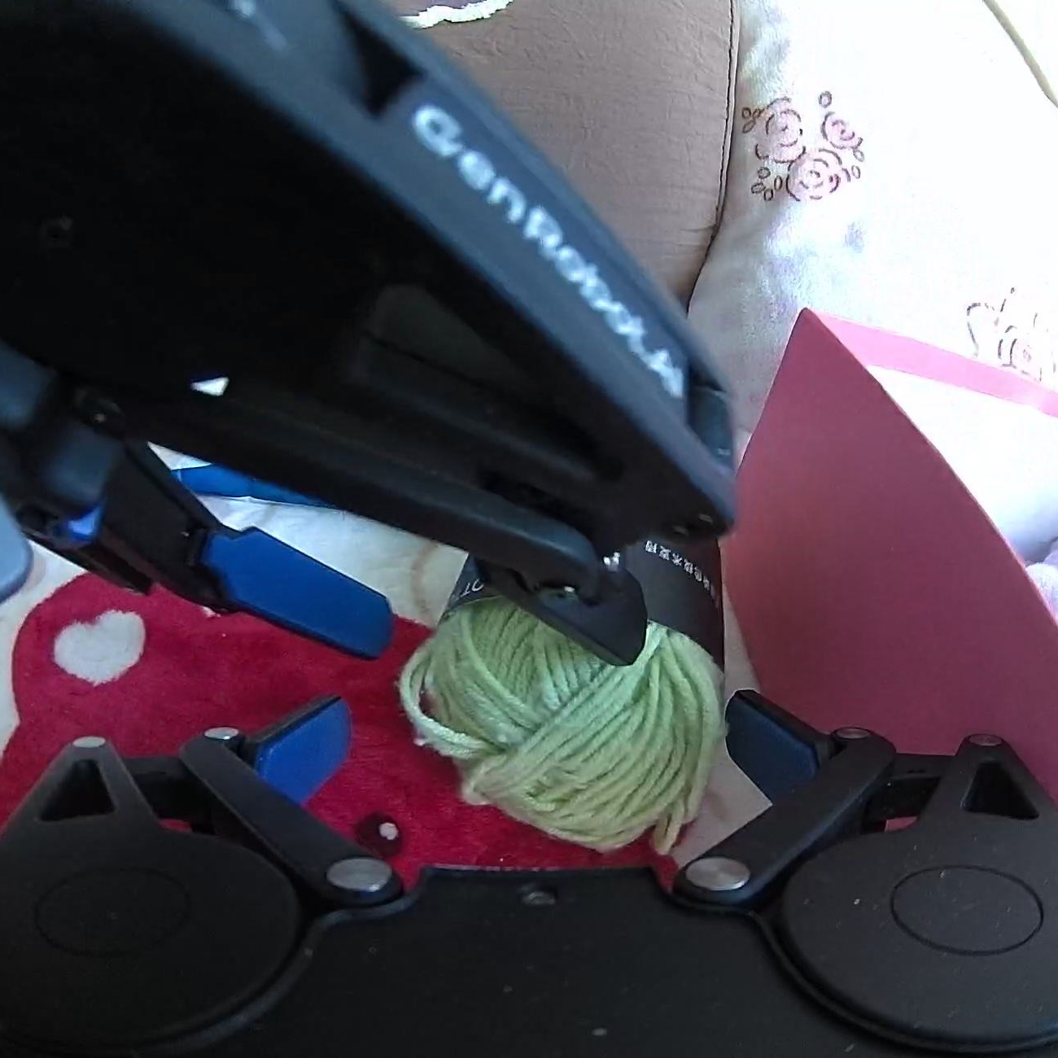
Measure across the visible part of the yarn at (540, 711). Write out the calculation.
Actual size ~ 7.6 cm
Edge pixels: (402, 671), (715, 762)
Apparent size = sqrt((715 - 402)**2 + (762 - 671)**2) = 326 px
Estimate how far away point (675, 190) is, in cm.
26.9
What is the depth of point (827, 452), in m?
0.157
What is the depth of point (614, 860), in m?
0.148
